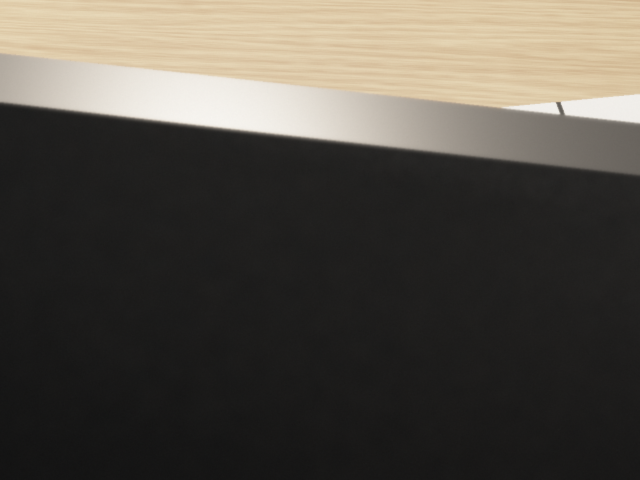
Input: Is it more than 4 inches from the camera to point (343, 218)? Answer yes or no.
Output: yes
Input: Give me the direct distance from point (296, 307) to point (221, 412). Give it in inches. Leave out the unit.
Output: 1.5
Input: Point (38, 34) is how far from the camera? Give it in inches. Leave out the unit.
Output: 15.8
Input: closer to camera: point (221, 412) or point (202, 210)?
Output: point (202, 210)
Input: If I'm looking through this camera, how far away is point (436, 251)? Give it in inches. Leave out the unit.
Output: 5.6
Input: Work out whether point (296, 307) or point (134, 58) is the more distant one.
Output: point (134, 58)
